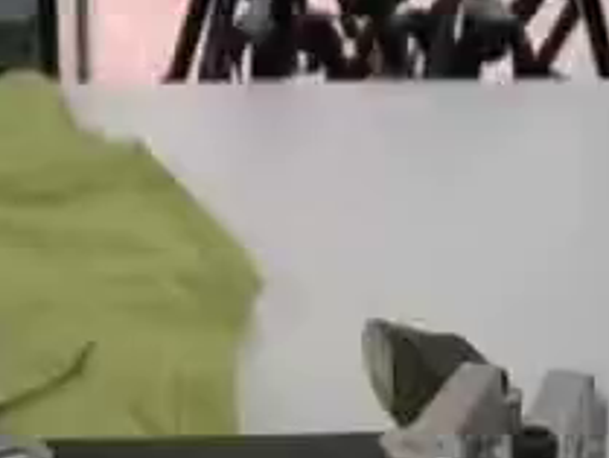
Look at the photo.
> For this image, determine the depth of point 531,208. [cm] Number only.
43.5
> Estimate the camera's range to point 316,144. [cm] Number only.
47.9
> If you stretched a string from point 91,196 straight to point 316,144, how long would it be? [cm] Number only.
12.2
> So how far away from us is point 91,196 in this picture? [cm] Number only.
41.0
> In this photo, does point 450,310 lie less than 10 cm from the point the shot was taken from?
No
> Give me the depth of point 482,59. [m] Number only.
1.222
